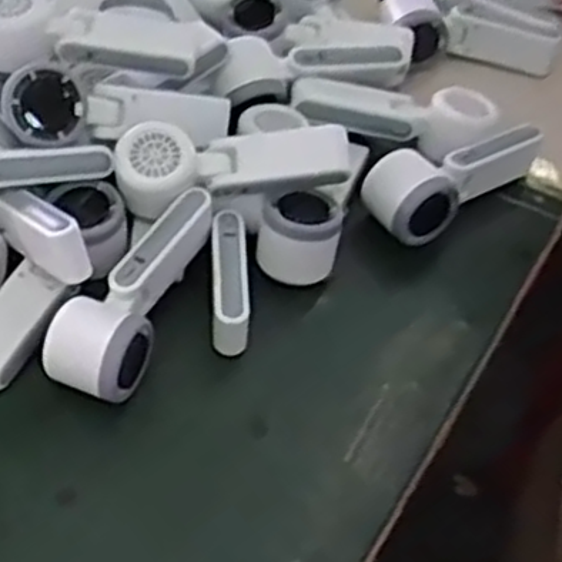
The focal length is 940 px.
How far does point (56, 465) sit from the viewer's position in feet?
1.885

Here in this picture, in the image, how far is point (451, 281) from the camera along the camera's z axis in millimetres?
716

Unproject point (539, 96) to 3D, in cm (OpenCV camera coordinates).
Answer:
(24.1, -17.2, 91.0)

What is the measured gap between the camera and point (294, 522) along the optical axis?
1.877 ft

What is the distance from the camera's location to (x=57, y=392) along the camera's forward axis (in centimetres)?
60.8

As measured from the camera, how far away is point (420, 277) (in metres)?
0.719

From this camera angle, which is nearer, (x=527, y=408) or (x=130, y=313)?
(x=130, y=313)

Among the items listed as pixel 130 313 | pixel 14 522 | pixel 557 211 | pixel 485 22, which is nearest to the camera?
pixel 14 522

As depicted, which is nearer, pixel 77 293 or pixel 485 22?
pixel 77 293

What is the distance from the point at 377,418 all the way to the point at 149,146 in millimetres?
247

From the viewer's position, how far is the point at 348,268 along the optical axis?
718mm

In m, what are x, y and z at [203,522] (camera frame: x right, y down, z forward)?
(-0.047, 0.146, 0.558)

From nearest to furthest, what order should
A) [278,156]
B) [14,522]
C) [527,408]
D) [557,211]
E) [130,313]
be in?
[14,522] → [130,313] → [278,156] → [557,211] → [527,408]

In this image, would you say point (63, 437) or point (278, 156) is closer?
point (63, 437)

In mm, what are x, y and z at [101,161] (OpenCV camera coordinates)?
(-128, -85, 670)

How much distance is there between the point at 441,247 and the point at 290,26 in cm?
26.5

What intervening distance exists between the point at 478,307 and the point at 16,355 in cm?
33.2

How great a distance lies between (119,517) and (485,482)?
100.7cm

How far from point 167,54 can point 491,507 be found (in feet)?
3.378

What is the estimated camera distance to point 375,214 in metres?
0.754

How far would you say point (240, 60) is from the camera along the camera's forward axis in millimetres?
781

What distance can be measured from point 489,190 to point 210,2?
309mm

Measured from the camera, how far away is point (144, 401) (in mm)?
618
